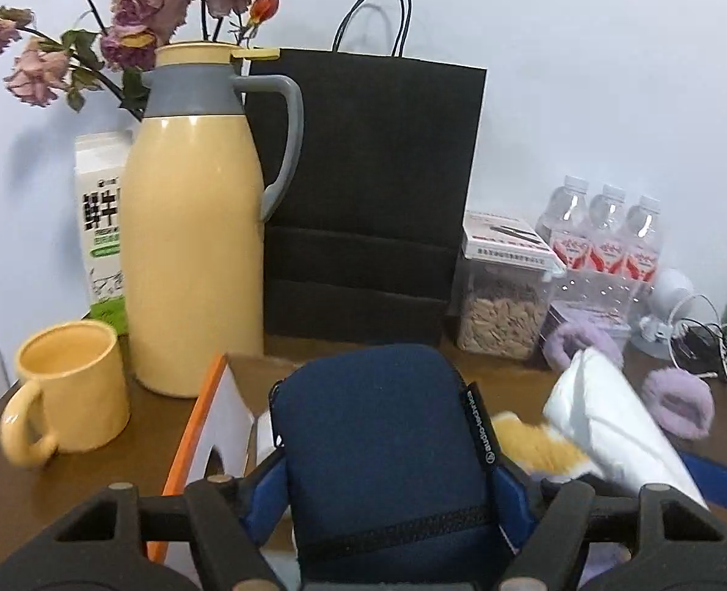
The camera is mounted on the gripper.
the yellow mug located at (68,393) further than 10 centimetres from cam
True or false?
True.
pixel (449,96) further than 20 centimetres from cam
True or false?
True.
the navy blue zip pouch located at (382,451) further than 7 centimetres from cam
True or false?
True.
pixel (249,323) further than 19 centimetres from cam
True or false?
True.
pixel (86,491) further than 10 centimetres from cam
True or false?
True.
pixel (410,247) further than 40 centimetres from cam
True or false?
True.
